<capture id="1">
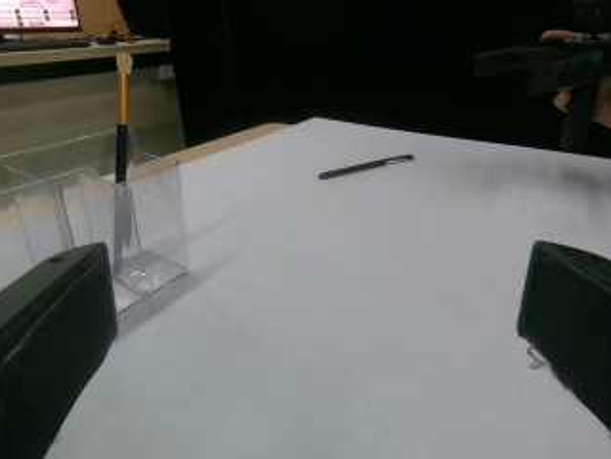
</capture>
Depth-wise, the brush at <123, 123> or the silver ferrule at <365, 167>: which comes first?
Looks like the brush.
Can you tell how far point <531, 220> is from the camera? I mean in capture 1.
Depth: 406 mm.
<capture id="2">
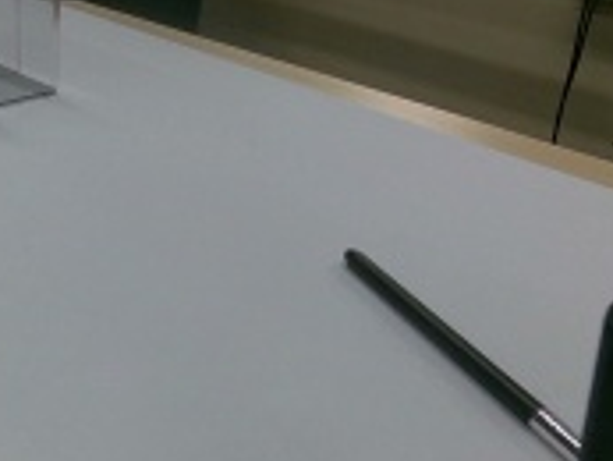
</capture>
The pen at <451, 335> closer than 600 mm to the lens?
Yes
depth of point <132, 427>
It's about 210 mm away.
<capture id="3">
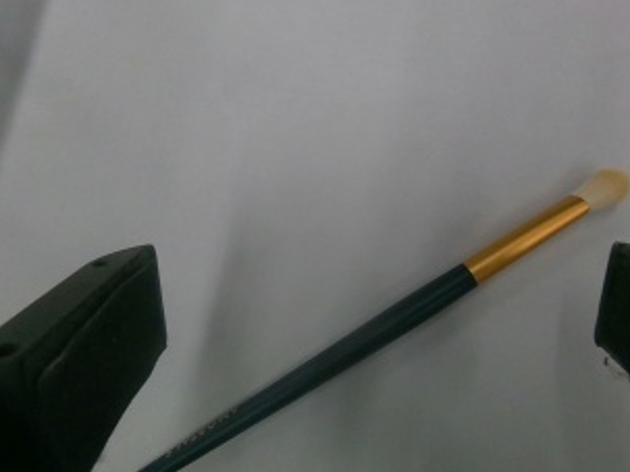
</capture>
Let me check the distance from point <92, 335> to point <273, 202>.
About 69 mm apart.
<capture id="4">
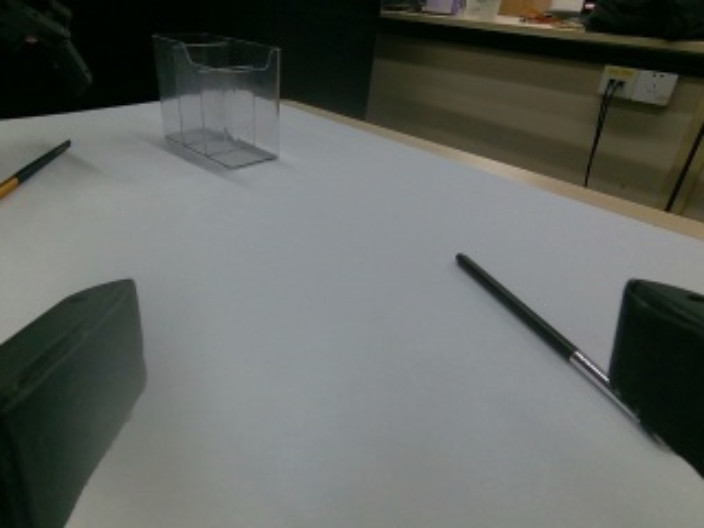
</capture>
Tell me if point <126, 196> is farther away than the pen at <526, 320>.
Yes
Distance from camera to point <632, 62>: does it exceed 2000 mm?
No
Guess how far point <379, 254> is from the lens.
Its depth is about 314 mm.
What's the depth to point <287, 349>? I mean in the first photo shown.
It's roughly 244 mm from the lens.
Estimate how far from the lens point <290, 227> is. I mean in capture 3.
I'd say 130 mm.
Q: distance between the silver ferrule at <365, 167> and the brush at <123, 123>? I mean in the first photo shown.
Approximately 316 mm.
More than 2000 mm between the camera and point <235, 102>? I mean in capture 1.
No
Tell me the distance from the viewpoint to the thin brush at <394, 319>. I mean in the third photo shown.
Looks like 121 mm.
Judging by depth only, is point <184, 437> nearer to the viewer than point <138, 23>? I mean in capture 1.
Yes
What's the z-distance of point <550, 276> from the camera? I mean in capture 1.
I'd say 83 mm.
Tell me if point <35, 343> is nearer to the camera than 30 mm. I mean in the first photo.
No
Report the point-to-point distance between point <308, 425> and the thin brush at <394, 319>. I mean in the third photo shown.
About 38 mm, straight-line.
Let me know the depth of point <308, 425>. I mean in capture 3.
The depth is 126 mm.
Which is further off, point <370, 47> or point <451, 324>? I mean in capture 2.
Point <370, 47> is the farther one.
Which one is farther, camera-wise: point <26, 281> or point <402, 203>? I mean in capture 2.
Point <402, 203> lies farther out.
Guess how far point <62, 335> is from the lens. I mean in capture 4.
Around 64 mm.
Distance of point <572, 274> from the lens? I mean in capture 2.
Estimated at 339 mm.
